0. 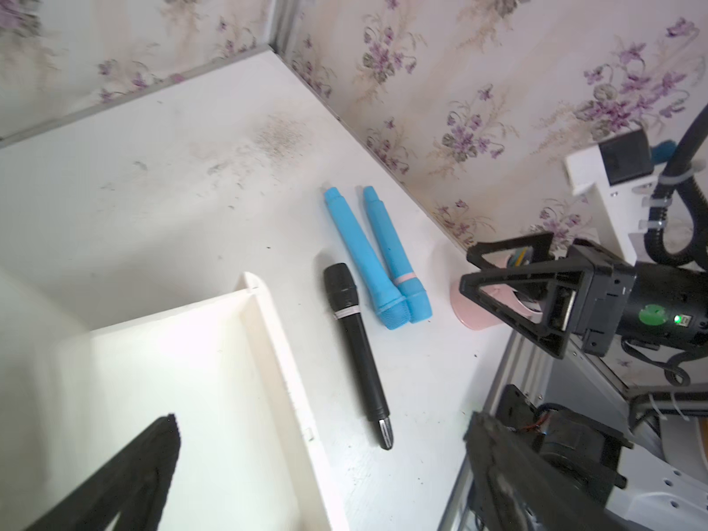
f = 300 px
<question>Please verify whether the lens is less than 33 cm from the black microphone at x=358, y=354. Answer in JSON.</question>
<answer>{"result": false}</answer>
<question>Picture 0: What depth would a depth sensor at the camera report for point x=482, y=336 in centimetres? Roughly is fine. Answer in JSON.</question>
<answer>{"result_cm": 56}</answer>
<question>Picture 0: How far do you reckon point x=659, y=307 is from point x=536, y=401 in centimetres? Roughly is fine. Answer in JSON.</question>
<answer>{"result_cm": 39}</answer>
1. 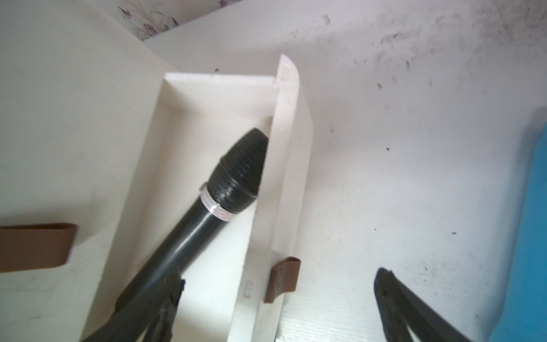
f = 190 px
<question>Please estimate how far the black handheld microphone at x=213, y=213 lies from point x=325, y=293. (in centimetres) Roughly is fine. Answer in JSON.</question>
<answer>{"result_cm": 17}</answer>
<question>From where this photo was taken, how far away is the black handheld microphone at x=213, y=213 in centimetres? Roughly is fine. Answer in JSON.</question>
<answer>{"result_cm": 16}</answer>
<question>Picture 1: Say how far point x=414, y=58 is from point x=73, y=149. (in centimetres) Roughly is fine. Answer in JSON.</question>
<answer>{"result_cm": 35}</answer>
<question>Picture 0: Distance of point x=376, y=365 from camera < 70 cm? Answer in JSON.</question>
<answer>{"result": true}</answer>
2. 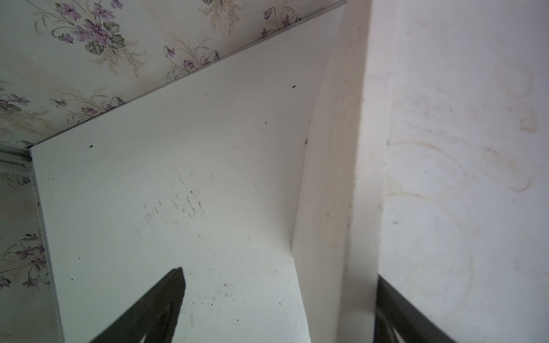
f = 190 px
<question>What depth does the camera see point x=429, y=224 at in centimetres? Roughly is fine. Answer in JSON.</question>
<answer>{"result_cm": 11}</answer>
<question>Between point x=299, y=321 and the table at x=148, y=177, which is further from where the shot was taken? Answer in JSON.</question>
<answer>{"result": "table at x=148, y=177"}</answer>
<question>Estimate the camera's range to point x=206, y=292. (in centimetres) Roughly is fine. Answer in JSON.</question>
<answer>{"result_cm": 33}</answer>
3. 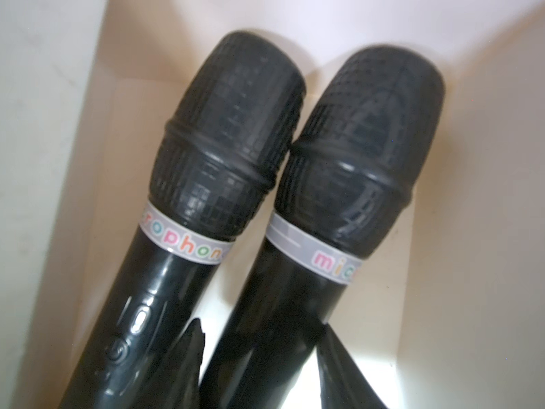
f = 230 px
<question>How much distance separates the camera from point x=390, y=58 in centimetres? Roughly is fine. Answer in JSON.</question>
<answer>{"result_cm": 8}</answer>
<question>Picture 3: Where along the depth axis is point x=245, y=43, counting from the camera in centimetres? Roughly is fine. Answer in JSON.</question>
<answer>{"result_cm": 8}</answer>
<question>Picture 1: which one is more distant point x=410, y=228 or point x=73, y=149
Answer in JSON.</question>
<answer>{"result": "point x=410, y=228"}</answer>
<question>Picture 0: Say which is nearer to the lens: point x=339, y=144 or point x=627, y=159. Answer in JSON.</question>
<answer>{"result": "point x=627, y=159"}</answer>
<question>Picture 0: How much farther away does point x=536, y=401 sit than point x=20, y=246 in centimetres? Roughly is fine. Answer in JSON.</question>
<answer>{"result_cm": 26}</answer>
